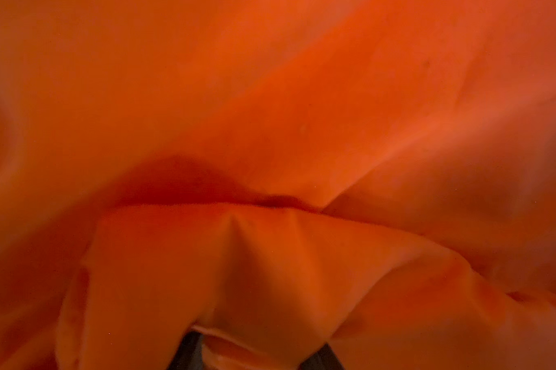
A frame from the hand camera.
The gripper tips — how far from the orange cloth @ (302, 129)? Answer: Around 7.0 centimeters, I'd say.
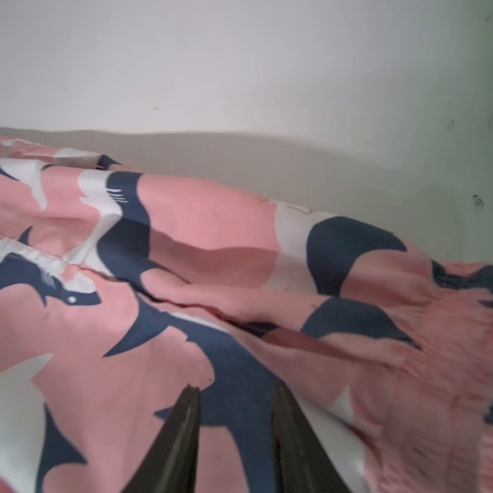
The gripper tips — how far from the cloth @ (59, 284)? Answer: Around 13.8 centimeters, I'd say.
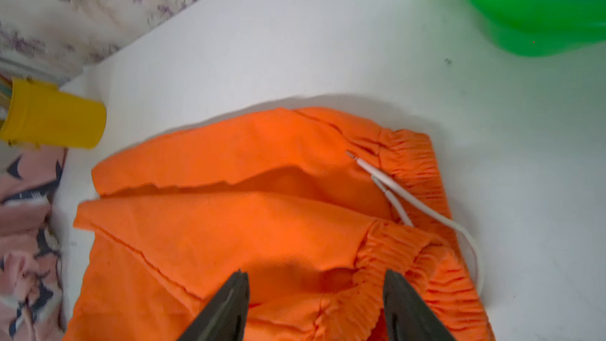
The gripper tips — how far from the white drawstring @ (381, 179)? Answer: Around 11.8 centimeters, I'd say.
